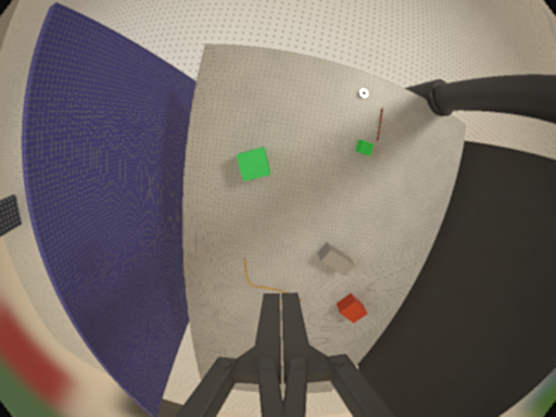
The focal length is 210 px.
Between the spot at pixel (317, 391) and the box @ (351, 308), the distance is 27.5 in.
Between the cube @ (253, 164) and the block @ (364, 148), the distance is 8.2 in.
Between the spot at pixel (252, 200) and the spot at pixel (211, 17), the distance is 45.2 in.
Between the spot at pixel (187, 348) and the spot at pixel (386, 111), the distance is 91.0 in.
Between the spot at pixel (218, 274) and the spot at pixel (388, 394), the distance is 38.0 in.
The cube @ (253, 164) lies at roughly 13.6 in from the camera.
The estimated depth of the box @ (351, 308) from the camera is 18.8 in.
In this image, the depth of the block @ (364, 148) is roughly 14.2 in.
